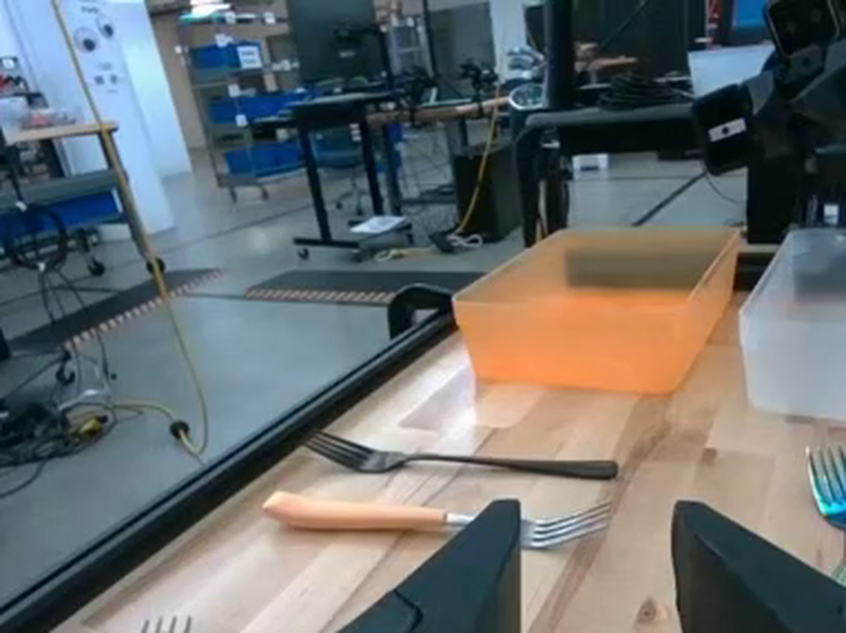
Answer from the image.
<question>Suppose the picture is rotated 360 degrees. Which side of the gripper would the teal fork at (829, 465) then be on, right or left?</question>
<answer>right</answer>
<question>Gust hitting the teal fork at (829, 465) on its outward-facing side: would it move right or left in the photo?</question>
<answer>left</answer>
